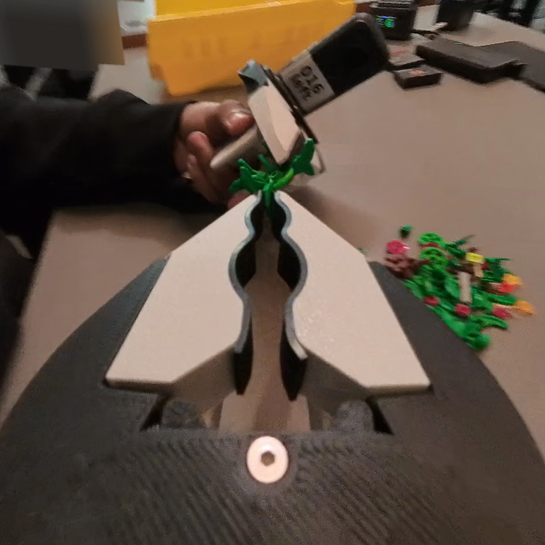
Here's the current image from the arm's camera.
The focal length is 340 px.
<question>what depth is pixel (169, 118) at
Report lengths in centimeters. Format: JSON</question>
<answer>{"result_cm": 28.1}</answer>
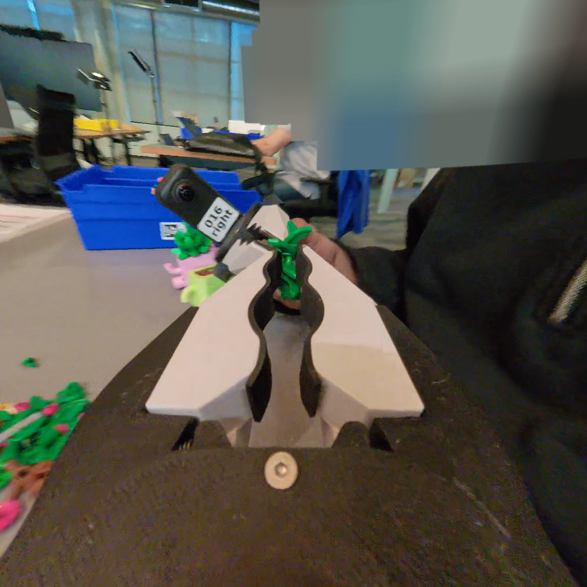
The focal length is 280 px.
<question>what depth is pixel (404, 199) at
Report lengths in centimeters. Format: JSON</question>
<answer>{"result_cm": 478.1}</answer>
